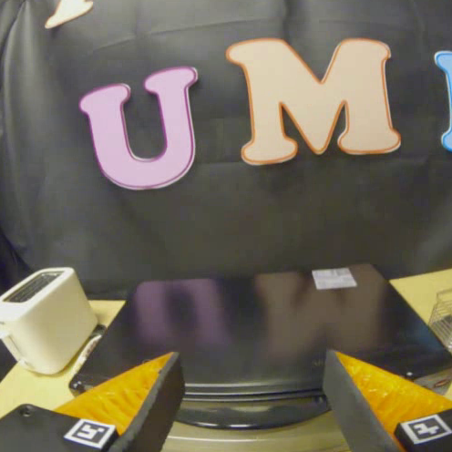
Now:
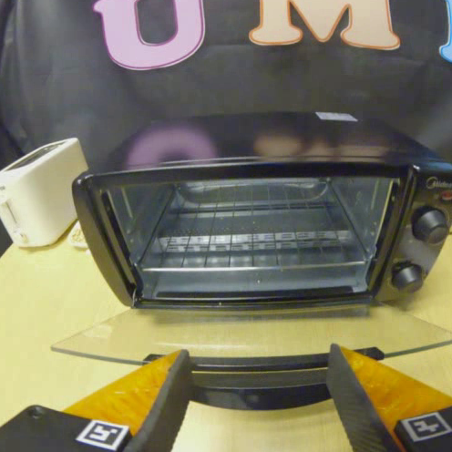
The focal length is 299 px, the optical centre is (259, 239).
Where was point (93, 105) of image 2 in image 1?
[89, 222]
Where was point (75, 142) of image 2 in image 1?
[72, 274]
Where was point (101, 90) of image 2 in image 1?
[96, 206]
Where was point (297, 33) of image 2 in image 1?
[292, 146]
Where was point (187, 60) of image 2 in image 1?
[180, 180]
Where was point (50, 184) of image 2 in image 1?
[50, 321]
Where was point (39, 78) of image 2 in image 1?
[34, 185]
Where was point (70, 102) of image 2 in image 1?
[66, 217]
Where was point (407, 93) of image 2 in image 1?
[410, 197]
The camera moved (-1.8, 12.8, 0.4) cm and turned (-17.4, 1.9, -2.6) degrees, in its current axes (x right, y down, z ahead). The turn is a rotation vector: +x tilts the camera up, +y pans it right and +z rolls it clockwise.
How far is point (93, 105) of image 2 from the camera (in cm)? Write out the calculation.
Same point in image 1: (89, 222)
Lens distortion: too large to triangulate
Depth ≈ 59.6 cm
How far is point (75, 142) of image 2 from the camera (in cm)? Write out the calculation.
Same point in image 1: (72, 274)
Lens distortion: too large to triangulate
Depth ≈ 47.9 cm
